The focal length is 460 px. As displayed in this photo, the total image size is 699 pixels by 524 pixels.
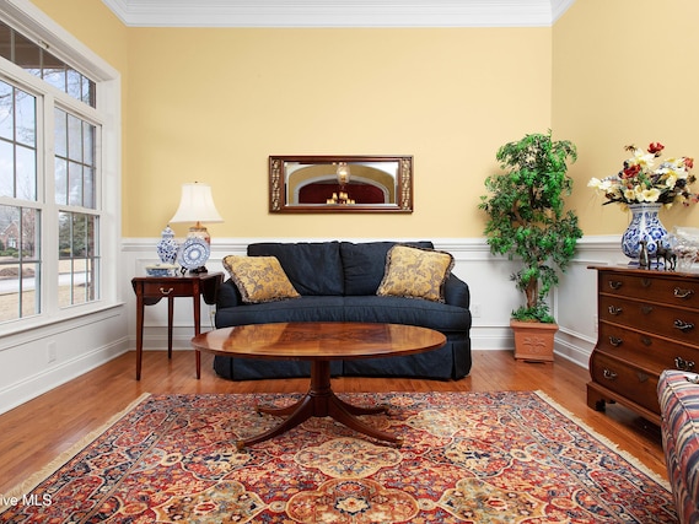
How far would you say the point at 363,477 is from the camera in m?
1.72

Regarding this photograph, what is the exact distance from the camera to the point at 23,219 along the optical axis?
2.72 m

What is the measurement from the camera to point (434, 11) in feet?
13.1

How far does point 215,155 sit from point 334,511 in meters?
3.21

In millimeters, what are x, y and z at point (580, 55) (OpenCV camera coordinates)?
(1782, -1595, 3607)

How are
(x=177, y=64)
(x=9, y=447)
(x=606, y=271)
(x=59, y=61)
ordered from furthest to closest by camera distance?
(x=177, y=64) > (x=59, y=61) > (x=606, y=271) > (x=9, y=447)

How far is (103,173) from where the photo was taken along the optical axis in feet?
12.0

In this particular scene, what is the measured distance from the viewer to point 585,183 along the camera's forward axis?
3595 millimetres

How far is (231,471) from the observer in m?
1.76

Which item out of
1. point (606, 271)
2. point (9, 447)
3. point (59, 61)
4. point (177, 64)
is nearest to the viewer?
point (9, 447)

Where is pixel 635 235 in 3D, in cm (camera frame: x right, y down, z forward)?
(147, -14, 241)

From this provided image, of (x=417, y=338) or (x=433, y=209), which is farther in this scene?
(x=433, y=209)

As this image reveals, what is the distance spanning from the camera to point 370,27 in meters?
3.99

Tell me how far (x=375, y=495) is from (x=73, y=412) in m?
1.74

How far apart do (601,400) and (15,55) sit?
3.86 meters

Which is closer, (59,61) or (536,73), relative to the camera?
(59,61)

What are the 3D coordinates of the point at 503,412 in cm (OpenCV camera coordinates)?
(80, 79, 243)

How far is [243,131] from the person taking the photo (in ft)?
13.0

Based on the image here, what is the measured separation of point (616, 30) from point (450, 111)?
1287 mm

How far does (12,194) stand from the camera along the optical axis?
263 cm

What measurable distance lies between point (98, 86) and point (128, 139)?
1.52 ft

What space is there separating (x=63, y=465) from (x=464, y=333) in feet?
7.76

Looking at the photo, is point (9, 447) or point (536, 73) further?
point (536, 73)
